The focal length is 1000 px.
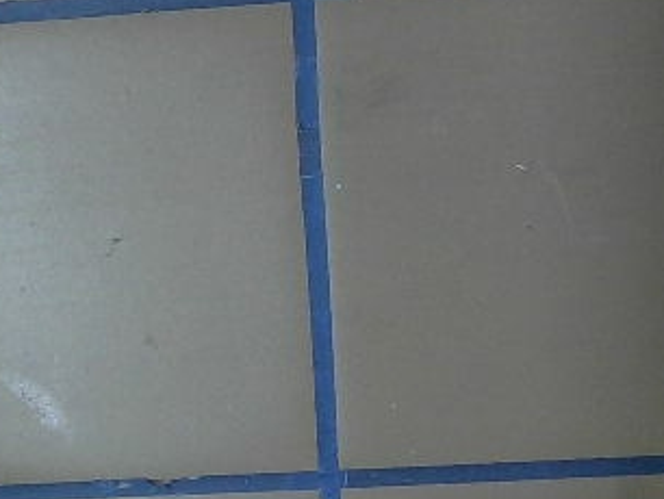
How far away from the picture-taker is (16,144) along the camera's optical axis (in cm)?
45.1

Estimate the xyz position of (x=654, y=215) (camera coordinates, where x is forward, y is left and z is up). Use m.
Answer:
(0.470, -0.147, 0.016)

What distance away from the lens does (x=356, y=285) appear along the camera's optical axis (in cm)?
47.7

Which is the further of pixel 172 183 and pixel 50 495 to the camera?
pixel 50 495

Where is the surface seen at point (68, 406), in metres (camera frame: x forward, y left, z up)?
(0.492, 0.130, -0.077)

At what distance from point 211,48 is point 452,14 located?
0.107m

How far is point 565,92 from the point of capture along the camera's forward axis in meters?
0.452

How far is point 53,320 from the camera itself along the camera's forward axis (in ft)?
1.567

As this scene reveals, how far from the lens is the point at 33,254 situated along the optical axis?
1.535 ft

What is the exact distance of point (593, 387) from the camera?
0.495m

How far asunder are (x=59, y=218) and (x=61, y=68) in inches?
2.78

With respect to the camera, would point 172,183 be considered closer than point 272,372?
Yes

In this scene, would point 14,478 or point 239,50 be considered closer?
point 239,50

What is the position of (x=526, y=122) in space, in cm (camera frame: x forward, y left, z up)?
(45.5, -8.7, 5.7)

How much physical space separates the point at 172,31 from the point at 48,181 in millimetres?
91

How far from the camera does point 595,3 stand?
17.33 inches

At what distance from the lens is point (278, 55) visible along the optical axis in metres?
0.443

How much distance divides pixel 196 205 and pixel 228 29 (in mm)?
83

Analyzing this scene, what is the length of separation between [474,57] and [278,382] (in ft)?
0.590

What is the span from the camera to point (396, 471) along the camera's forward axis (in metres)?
0.507

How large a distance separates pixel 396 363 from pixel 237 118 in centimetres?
14.1
